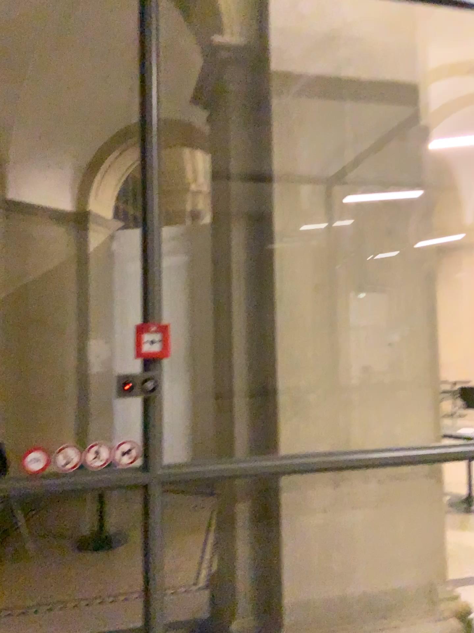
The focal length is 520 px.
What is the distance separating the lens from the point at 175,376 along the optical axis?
2086 millimetres

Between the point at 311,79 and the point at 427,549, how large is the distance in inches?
101

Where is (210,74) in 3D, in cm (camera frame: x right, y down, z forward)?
(-15, -136, 303)

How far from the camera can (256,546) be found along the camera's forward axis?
8.78 feet

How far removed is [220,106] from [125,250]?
1.22m

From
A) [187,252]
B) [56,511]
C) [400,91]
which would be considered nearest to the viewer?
[187,252]

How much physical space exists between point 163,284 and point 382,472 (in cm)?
152

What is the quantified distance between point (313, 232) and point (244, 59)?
991 millimetres

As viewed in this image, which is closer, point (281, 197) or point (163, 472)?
point (163, 472)

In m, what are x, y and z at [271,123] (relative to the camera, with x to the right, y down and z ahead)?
(0.18, -0.94, 2.67)

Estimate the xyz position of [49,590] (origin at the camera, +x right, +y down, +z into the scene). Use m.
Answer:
(-1.24, 1.87, 3.50)

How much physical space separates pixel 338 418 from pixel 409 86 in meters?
1.84

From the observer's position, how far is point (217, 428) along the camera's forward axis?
2.76 metres

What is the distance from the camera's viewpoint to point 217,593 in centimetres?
291

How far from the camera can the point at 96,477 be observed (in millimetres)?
1955

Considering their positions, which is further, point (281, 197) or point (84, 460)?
point (281, 197)

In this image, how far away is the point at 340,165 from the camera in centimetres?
275

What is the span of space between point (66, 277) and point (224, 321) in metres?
0.97

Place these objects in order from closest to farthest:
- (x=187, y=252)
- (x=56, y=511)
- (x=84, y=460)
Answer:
(x=84, y=460) → (x=187, y=252) → (x=56, y=511)

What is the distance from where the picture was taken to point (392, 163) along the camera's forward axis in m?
2.82

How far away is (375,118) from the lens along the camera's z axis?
2812 mm

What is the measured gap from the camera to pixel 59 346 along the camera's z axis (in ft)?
6.57

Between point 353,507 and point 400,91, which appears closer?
point 353,507
